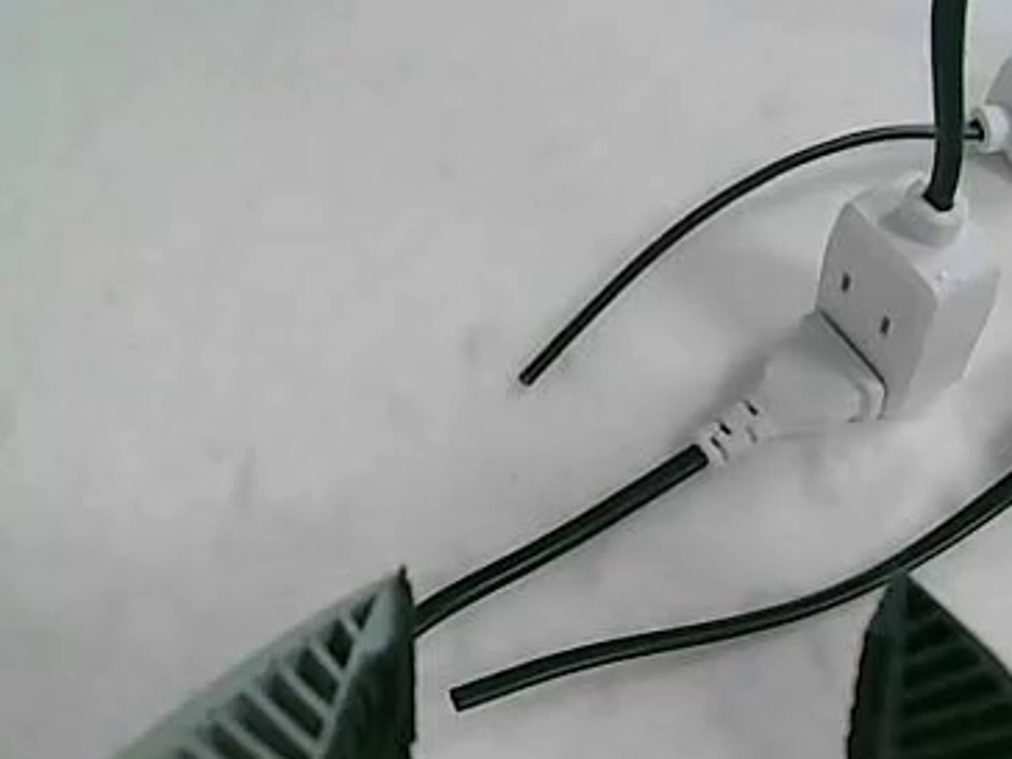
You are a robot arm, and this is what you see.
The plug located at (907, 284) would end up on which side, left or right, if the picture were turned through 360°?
right
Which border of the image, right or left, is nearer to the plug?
right
